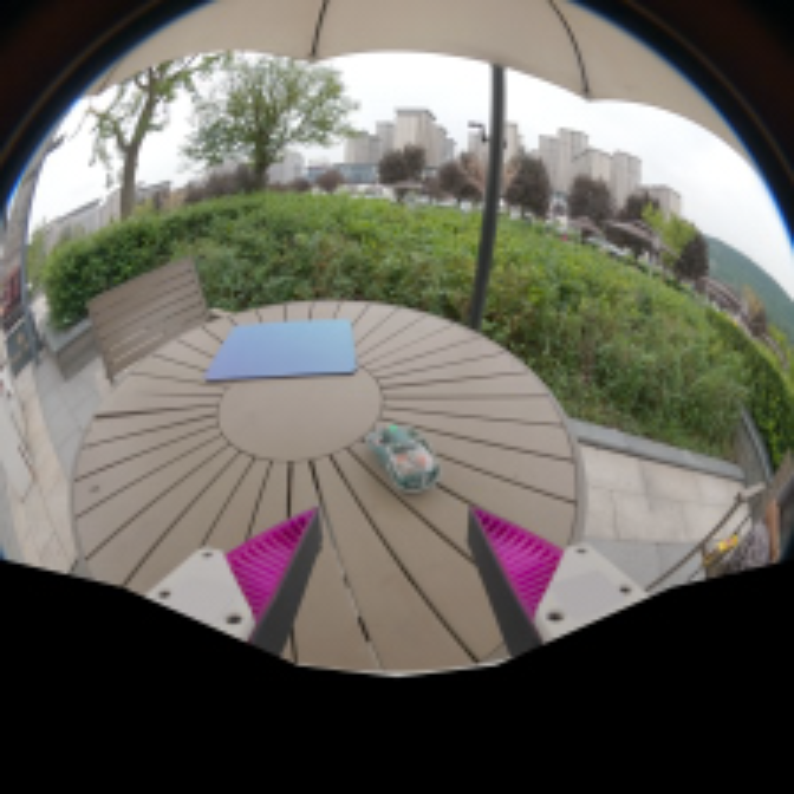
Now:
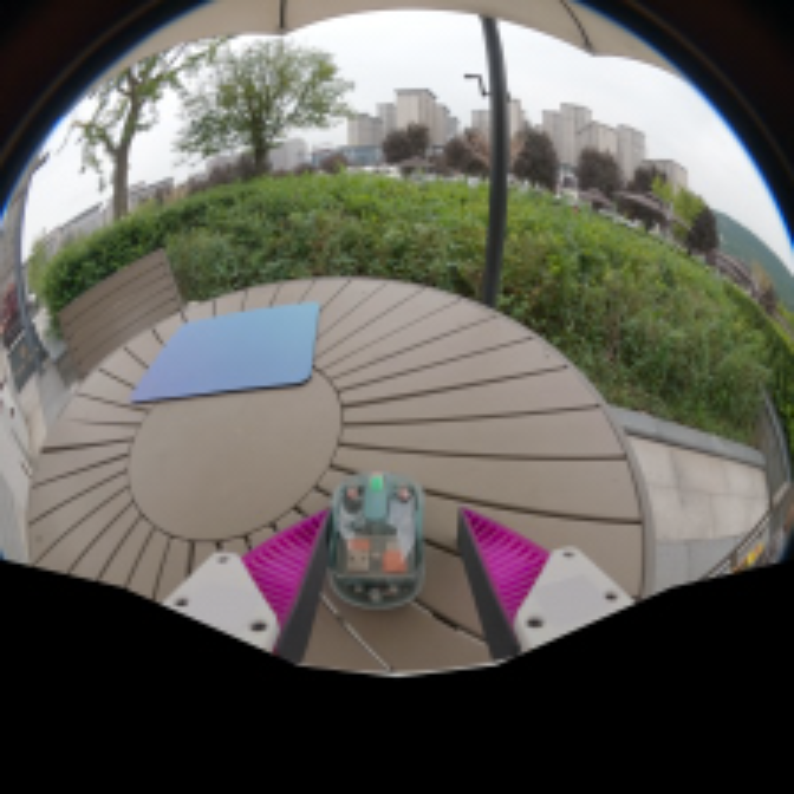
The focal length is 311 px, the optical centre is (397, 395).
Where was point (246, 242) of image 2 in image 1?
[250, 256]
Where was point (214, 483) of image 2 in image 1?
[301, 429]
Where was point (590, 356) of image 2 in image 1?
[564, 377]
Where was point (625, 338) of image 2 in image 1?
[599, 362]
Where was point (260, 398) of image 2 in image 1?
[323, 381]
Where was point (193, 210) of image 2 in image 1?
[197, 219]
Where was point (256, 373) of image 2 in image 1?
[316, 365]
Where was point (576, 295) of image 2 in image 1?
[554, 323]
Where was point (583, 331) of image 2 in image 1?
[558, 355]
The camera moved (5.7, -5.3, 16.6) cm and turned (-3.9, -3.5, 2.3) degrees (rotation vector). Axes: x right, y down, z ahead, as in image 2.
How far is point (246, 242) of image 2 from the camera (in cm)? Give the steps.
In image 1: (250, 256)
Lens distortion: too large to triangulate
Depth: about 205.9 cm
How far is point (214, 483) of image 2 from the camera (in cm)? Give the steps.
In image 1: (301, 429)
Lens distortion: too large to triangulate
Depth: about 22.0 cm
